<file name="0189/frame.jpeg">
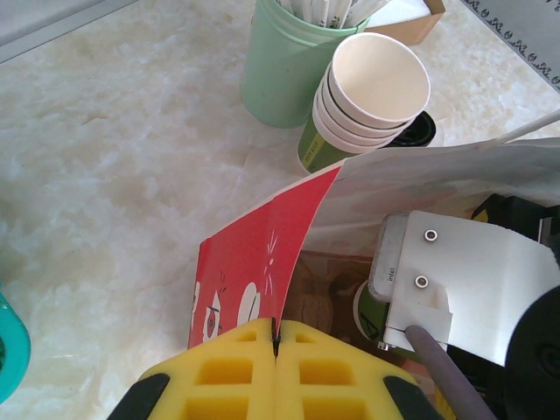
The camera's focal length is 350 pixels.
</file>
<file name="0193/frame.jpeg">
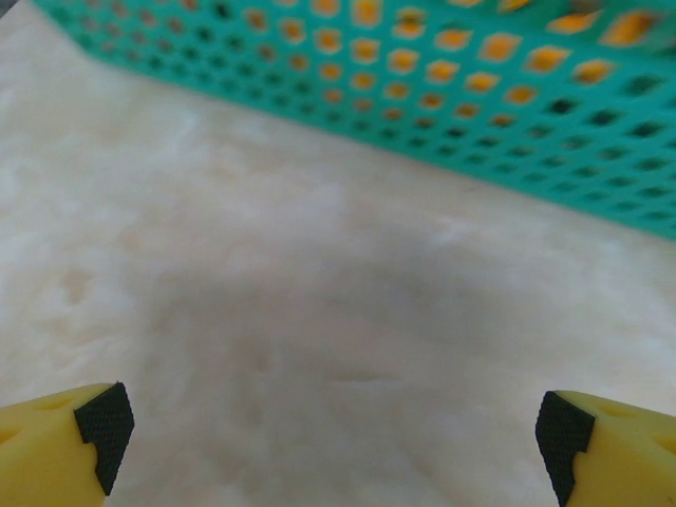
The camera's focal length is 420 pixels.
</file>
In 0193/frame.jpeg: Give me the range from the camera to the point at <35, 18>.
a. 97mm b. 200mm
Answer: b.
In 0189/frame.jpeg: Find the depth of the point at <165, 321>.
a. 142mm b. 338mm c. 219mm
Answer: b.
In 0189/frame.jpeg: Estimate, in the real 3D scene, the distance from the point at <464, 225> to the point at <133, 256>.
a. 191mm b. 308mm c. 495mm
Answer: b.
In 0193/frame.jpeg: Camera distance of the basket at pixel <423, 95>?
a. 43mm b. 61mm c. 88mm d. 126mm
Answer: d.
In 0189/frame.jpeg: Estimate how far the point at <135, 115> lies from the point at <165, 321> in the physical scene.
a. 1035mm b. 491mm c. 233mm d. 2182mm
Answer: c.
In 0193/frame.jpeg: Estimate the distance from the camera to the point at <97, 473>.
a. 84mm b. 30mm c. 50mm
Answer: a.
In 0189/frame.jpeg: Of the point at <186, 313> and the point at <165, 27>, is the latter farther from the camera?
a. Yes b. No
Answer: a.
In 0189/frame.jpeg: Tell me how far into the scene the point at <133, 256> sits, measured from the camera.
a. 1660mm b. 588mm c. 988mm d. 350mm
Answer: d.
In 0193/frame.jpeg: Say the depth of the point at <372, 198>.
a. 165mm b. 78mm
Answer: a.
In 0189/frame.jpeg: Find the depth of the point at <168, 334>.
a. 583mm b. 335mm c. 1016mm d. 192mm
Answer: b.
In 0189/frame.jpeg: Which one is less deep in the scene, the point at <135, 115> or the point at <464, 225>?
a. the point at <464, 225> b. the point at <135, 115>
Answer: a.
